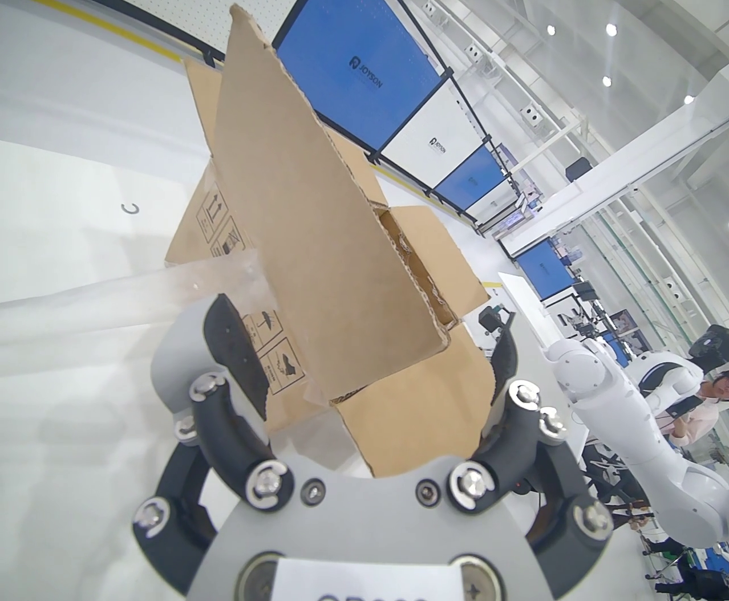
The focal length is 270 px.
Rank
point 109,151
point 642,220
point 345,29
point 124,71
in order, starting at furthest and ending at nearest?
1. point 642,220
2. point 345,29
3. point 124,71
4. point 109,151

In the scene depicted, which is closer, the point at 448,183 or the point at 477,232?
the point at 448,183

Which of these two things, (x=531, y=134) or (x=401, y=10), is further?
(x=531, y=134)

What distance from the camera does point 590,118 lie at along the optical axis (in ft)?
15.651

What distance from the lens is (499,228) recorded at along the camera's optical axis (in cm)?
550.5

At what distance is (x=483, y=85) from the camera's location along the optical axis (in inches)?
198.37

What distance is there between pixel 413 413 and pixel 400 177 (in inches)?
144.69

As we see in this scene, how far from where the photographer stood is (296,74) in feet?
6.609

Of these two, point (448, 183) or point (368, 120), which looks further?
point (448, 183)

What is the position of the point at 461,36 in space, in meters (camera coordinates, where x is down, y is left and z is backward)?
(-4.880, -1.775, -4.682)

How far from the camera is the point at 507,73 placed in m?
4.952

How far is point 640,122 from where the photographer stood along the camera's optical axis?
4.242 meters

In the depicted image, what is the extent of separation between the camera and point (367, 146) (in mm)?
2873

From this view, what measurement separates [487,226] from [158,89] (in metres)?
5.296

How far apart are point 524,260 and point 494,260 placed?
134.1cm

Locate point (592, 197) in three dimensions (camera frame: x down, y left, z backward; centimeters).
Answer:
(-178.0, -390.2, -439.0)

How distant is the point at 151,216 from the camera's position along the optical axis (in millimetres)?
340

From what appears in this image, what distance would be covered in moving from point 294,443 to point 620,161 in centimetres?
613.4

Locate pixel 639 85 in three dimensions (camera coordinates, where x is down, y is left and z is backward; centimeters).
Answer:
(-370.1, -471.1, -395.7)

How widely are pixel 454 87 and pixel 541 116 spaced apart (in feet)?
12.852

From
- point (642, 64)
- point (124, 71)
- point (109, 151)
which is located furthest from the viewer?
point (642, 64)

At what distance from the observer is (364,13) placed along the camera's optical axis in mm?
1785

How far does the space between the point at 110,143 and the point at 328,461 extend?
142.4cm
